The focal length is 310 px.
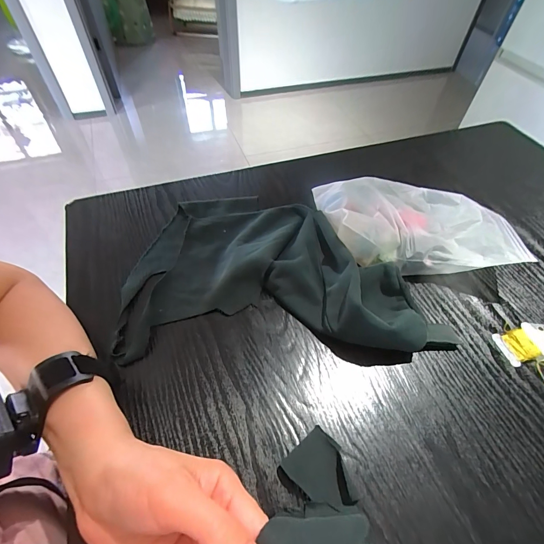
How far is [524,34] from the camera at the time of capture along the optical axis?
3.829 feet

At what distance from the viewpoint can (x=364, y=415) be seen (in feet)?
0.913

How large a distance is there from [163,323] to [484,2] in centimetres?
280.5

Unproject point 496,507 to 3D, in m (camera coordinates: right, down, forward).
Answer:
(0.179, 0.188, 0.238)

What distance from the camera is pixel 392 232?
36.6 centimetres

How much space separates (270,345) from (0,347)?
0.230m

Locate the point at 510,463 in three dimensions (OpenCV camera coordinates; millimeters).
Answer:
(203, 164, 256)

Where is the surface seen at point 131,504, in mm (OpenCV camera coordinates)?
(-75, 124, 161)

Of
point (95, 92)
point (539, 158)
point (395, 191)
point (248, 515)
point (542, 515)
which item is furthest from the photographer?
point (95, 92)

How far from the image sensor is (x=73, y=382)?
22.6 cm

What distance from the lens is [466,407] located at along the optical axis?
0.284 metres

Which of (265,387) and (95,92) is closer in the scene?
(265,387)

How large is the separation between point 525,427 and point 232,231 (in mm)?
366

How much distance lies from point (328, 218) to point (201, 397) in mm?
249

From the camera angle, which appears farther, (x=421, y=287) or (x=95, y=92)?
(x=95, y=92)

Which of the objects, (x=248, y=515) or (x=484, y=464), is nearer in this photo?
(x=248, y=515)

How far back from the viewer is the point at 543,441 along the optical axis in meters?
0.268

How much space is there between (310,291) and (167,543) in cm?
24.1

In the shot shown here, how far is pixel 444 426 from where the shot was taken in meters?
0.273

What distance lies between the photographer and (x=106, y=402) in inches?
8.79

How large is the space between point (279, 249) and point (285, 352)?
0.121 metres

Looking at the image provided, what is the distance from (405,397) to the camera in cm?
29.0

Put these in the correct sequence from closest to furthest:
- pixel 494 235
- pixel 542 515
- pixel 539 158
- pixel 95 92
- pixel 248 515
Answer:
pixel 248 515, pixel 542 515, pixel 494 235, pixel 539 158, pixel 95 92
